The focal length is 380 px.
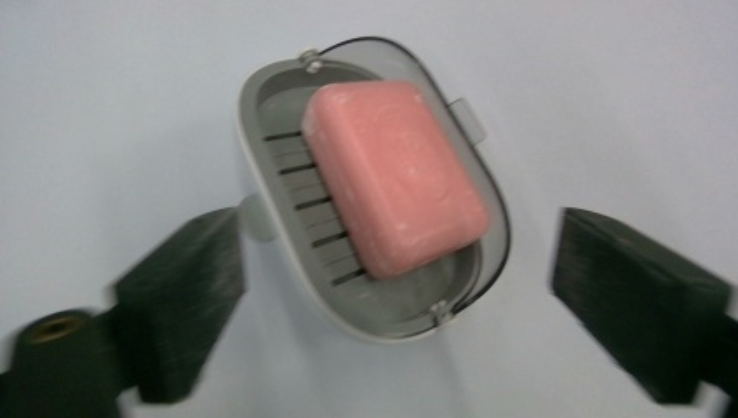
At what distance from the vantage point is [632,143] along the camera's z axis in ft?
0.696

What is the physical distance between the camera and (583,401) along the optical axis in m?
0.176

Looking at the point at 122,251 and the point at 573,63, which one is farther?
the point at 573,63

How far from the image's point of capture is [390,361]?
17.9cm

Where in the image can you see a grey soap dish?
(260, 112)

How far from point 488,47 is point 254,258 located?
0.598 ft

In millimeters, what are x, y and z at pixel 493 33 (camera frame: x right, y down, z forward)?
(77, -107, 231)

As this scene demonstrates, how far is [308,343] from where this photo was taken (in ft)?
0.590

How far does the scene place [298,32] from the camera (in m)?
0.230

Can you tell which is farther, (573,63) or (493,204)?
(573,63)

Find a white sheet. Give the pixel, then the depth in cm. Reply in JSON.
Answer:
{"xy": [114, 96], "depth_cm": 21.5}

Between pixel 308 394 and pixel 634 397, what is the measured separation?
0.499ft

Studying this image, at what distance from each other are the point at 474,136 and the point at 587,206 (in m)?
0.071

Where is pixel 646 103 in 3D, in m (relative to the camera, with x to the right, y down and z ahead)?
(0.163, -0.061, 0.219)

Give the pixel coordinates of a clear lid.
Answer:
[502,227]

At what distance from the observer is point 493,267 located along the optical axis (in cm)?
19.1

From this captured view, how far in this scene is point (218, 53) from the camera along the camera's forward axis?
0.224 meters

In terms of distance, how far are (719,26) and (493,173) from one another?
0.179 m

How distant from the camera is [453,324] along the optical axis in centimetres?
18.4
